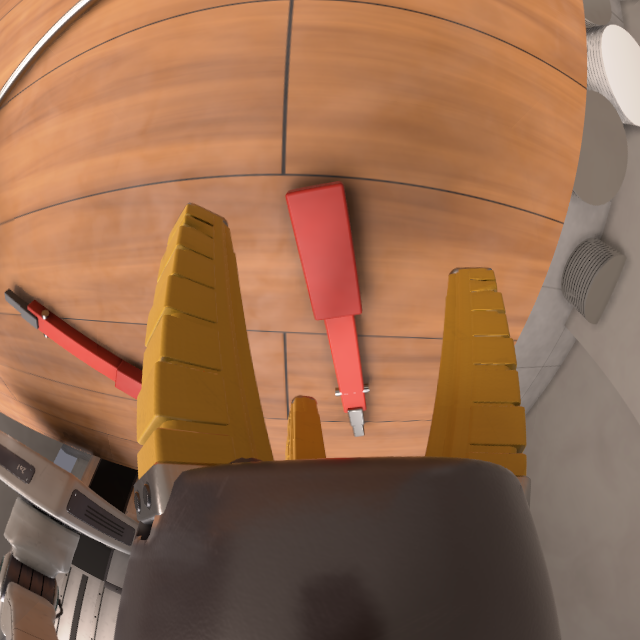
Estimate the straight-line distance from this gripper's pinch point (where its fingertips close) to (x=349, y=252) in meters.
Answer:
0.053

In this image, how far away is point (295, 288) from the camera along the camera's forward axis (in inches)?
7.98

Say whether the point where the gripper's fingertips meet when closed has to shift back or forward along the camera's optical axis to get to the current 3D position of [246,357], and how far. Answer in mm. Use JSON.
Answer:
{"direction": "back", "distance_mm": 68}

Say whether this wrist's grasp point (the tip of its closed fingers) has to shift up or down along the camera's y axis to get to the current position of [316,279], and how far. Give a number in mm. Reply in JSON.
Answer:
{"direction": "up", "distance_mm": 23}

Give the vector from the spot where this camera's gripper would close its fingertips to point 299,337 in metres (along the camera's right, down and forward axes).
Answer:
(-0.020, 0.017, 0.093)

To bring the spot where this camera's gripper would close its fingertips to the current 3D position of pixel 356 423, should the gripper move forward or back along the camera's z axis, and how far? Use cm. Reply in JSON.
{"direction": "forward", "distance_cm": 13.4}

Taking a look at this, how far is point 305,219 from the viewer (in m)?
0.158

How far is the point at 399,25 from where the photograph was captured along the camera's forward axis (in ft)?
0.318

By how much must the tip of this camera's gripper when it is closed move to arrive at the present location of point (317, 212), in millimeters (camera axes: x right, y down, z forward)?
(-5, -59, 20)

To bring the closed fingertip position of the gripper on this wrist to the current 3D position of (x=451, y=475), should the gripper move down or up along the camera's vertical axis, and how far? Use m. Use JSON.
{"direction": "down", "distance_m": 0.023}

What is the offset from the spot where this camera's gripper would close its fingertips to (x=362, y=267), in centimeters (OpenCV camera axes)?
(2.6, -3.3, 5.7)

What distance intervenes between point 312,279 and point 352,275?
1.01 inches

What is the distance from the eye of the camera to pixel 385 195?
163mm

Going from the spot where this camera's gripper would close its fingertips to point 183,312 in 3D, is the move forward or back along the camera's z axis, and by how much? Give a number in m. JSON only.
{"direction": "back", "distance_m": 0.076}

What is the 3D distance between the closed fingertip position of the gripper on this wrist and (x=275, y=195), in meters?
0.086

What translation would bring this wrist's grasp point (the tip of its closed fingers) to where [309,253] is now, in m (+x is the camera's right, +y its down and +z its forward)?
(-0.010, -0.037, 0.035)

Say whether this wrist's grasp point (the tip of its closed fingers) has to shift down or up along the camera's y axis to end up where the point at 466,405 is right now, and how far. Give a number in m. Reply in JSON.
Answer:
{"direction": "down", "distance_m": 0.025}

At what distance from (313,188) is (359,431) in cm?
23.6

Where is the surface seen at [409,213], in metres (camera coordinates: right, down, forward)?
(0.058, -0.069, 0.169)
